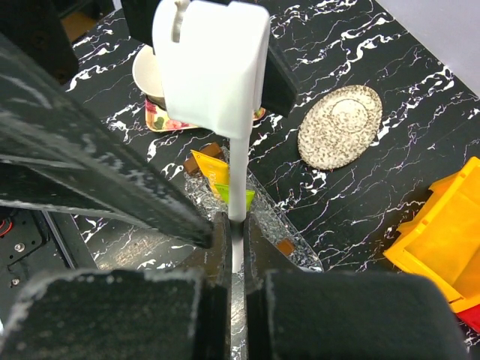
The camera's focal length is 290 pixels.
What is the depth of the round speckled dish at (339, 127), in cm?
51.8
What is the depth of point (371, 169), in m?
0.490
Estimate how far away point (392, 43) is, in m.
0.552
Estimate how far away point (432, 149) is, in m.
0.492
